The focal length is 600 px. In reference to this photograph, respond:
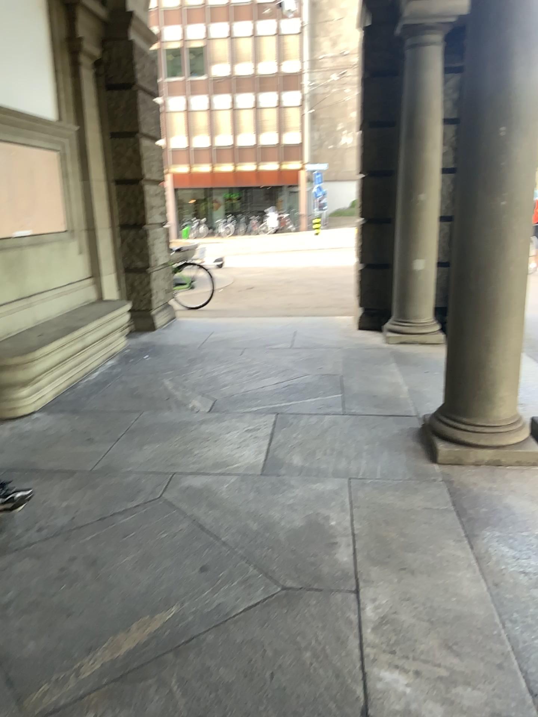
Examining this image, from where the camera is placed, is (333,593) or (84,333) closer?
(333,593)

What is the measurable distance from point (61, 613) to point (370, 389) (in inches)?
119

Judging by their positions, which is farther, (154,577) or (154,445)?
(154,445)

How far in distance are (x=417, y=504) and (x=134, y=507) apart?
1.41m

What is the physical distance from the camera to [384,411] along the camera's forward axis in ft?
13.9

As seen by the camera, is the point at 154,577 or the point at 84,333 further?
the point at 84,333

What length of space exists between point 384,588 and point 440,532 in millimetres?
518

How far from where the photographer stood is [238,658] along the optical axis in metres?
1.99

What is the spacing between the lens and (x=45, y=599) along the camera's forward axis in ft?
7.52

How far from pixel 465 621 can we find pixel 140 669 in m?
1.14

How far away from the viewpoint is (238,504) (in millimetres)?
2996

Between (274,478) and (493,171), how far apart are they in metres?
2.01

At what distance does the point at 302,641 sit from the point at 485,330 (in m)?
2.01

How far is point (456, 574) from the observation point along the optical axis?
2402 millimetres

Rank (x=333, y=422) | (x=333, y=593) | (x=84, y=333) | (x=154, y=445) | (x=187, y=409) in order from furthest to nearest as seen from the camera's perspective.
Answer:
1. (x=84, y=333)
2. (x=187, y=409)
3. (x=333, y=422)
4. (x=154, y=445)
5. (x=333, y=593)

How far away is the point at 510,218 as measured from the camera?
3154mm

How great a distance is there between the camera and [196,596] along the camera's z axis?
2.30 m

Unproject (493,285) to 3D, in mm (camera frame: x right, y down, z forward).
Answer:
(1227, -354, 3254)

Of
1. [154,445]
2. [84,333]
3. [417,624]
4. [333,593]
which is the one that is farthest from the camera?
[84,333]

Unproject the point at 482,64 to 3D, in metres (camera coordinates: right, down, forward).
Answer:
(1.12, -1.50, 3.12)

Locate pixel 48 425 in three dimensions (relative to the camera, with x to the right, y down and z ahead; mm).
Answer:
(-1501, 512, 4074)

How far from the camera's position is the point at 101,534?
2729mm

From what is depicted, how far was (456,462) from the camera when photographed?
3.40m
